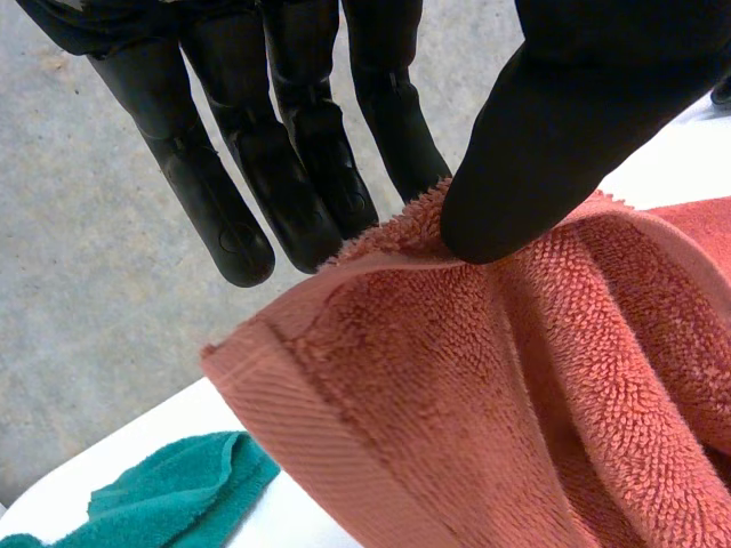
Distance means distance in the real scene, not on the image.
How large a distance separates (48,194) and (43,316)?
0.472ft

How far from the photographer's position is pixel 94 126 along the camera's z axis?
519 mm

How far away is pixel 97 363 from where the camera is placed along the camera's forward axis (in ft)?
1.826

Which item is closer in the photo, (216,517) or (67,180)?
(216,517)

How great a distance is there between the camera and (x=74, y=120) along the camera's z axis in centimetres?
51.1

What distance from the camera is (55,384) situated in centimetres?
54.1

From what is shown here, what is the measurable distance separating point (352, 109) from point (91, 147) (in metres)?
0.336

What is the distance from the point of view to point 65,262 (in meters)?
0.527

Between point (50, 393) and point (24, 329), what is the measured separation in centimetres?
8.4

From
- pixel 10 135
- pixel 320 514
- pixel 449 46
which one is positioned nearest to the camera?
pixel 320 514

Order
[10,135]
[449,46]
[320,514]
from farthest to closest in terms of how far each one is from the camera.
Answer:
[449,46] → [10,135] → [320,514]

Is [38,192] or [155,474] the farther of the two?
[38,192]

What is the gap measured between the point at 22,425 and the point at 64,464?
7.0cm

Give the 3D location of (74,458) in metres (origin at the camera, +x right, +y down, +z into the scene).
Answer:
(-0.365, 0.226, 0.555)

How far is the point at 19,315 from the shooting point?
517mm

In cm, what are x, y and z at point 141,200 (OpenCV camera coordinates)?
(-27.8, -9.6, 55.0)

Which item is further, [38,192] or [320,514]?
[38,192]

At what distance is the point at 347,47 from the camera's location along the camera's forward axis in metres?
0.620

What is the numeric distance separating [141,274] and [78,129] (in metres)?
0.181

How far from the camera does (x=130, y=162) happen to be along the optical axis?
0.540 metres

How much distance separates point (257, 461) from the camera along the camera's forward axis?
1.062 ft

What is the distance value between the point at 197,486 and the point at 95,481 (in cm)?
26.9

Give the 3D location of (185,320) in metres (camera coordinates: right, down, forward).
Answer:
(-0.239, 0.056, 0.591)
